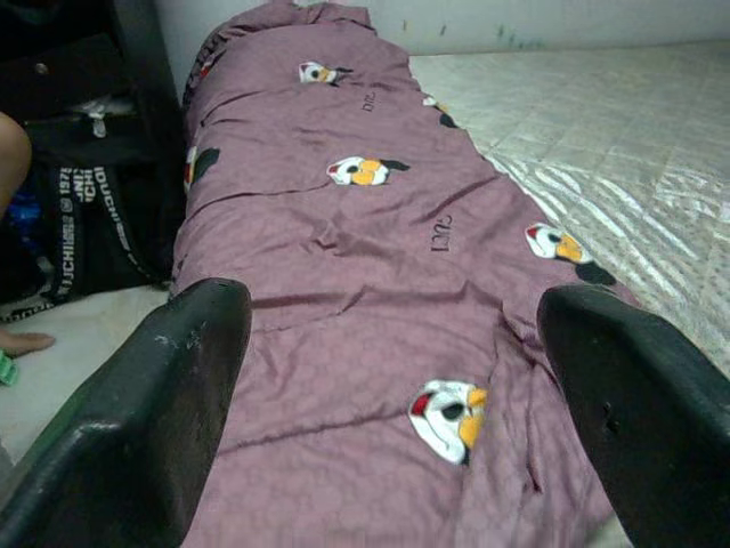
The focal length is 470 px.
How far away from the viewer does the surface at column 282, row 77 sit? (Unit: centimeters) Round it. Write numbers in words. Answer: one hundred six centimetres
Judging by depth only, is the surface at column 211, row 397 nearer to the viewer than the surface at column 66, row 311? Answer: yes
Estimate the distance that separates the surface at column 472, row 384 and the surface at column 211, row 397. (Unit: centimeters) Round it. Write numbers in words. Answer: thirty-eight centimetres
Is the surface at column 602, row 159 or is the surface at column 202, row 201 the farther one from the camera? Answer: the surface at column 602, row 159
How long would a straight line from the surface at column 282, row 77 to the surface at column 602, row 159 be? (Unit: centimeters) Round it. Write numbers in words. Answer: seventy centimetres
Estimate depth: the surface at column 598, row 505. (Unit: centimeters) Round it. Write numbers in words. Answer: thirty-two centimetres
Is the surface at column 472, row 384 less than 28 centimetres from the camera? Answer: no
